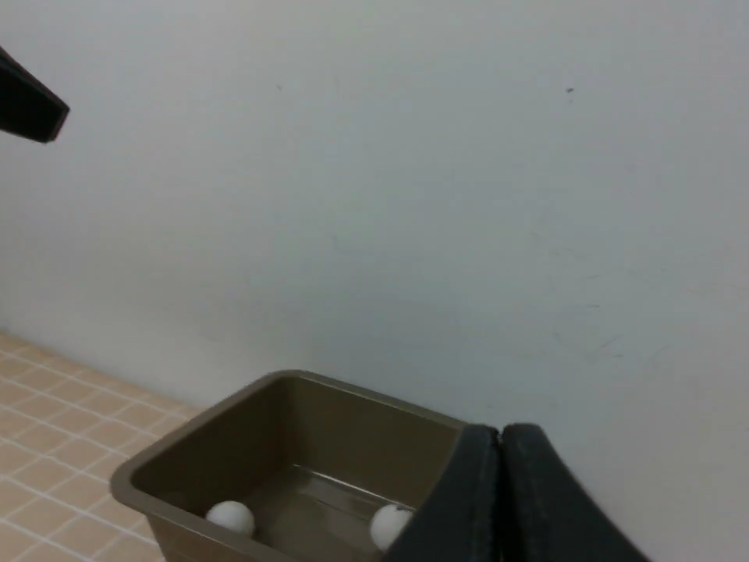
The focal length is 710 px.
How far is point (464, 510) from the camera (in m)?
0.087
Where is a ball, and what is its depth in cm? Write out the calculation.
Position in the image: (234, 510)
Edge pixels: (212, 507), (253, 524)
Size in the image = √((253 - 212)² + (524 - 507)²) = 44 px
Real size ≈ 3.7 cm
Depth = focal length × real size / size in the image = 710 × 3.7 / 44 = 59.7 cm
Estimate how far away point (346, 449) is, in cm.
69.5
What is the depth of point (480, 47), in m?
0.557
